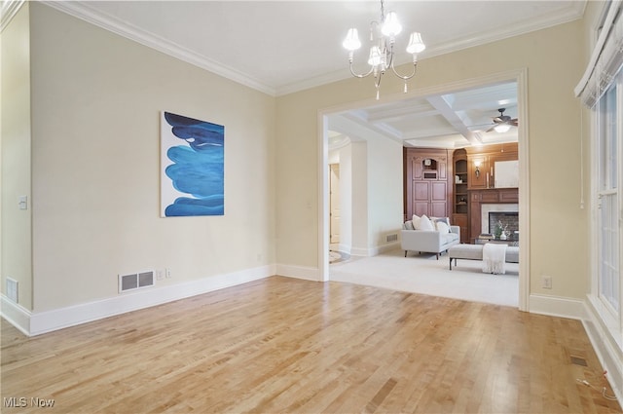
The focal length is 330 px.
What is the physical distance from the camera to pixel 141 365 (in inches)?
89.9

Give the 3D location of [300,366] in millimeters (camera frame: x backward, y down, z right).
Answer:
(-2254, 1101, -77)

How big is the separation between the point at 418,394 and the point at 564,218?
8.13ft

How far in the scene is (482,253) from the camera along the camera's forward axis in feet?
18.1

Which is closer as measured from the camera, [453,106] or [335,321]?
[335,321]

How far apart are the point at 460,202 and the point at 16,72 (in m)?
10.3

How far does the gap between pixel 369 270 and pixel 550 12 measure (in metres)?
4.14

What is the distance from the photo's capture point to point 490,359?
234 centimetres

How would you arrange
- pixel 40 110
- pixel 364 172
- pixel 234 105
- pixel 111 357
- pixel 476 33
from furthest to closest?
pixel 364 172 > pixel 234 105 > pixel 476 33 > pixel 40 110 > pixel 111 357

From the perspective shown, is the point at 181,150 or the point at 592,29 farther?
the point at 181,150

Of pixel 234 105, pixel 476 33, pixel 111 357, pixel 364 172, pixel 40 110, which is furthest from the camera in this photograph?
pixel 364 172

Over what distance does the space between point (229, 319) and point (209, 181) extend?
6.07 feet

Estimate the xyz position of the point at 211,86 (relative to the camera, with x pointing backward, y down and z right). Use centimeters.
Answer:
(-436, -161, -133)

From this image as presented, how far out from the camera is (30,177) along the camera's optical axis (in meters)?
2.83

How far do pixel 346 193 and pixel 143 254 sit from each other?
18.7 feet

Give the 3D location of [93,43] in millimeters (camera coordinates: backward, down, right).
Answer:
(-3221, -1612, -2144)

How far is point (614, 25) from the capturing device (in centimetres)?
182

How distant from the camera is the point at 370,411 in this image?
1.75 m

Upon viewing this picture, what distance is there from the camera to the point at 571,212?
3184mm

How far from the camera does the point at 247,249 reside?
192 inches

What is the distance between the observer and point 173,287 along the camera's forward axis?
387cm

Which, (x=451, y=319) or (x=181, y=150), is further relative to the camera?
(x=181, y=150)

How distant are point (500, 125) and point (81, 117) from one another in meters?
6.99
